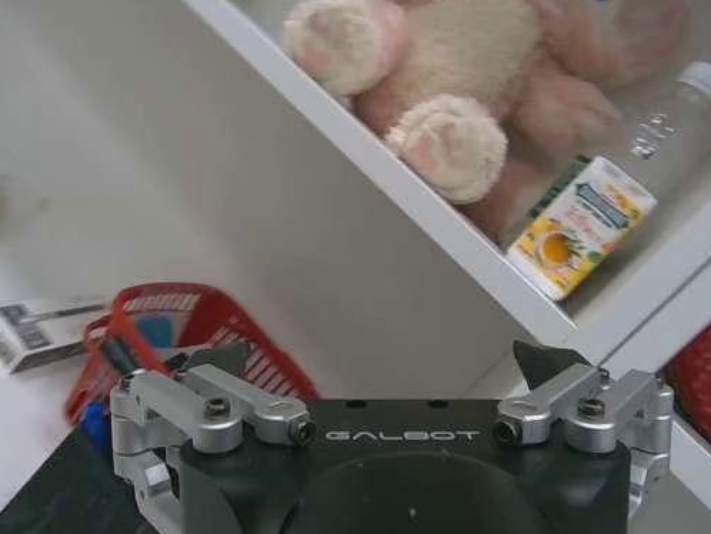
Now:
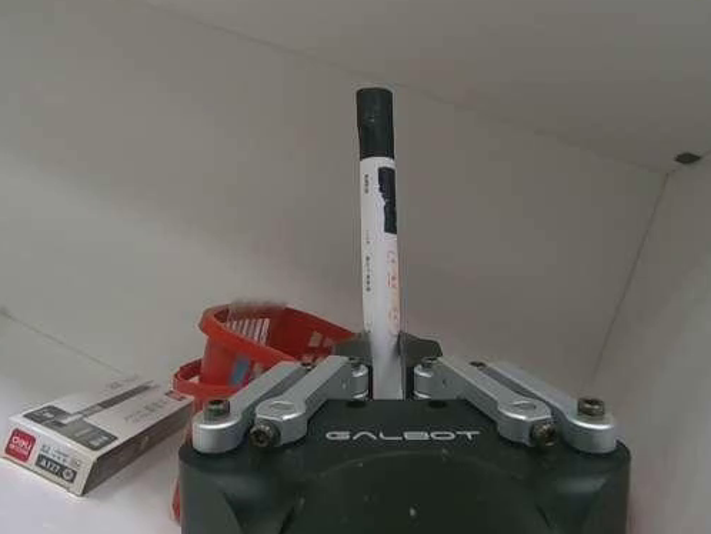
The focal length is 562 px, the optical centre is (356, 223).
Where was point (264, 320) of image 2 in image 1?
[194, 296]
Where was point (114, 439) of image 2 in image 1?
[49, 344]
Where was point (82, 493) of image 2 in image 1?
[11, 372]
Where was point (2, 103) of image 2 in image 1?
[88, 43]
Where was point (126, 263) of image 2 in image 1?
[130, 204]
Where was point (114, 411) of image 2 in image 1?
[62, 322]
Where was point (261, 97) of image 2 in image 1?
[265, 117]
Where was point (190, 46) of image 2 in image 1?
[230, 52]
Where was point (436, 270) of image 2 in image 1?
[336, 309]
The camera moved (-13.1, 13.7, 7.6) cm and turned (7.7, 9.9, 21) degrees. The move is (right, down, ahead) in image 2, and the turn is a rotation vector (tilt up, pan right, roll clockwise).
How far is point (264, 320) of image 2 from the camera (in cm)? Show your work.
Same point in image 1: (194, 296)
Lens distortion: small
Without the rotation = (194, 296) rotated by (-7.7, -9.9, -21) degrees = (133, 459)
Disparity in y = 459 - 320 = 139 px
Pixels from centre = 459 - 223 = 236 px
Depth = (focal length * move down - pixels from centre * move ahead) / disparity = (562 * 13.7 - 236 * 7.6) / 139 = (7699.4 - 1793.6) / 139 = 5905.8 / 139 = 42.5 cm
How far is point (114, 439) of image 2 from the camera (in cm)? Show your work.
Same point in image 1: (49, 344)
Lens distortion: small
Without the rotation = (49, 344) rotated by (-7.7, -9.9, -21) degrees = (-18, 586)
Disparity in y = 586 - 439 = 147 px
Pixels from centre = 586 - 223 = 363 px
Depth = (focal length * move down - pixels from centre * move ahead) / disparity = (562 * 13.7 - 363 * 7.6) / 147 = (7699.4 - 2758.8) / 147 = 4940.6 / 147 = 33.6 cm
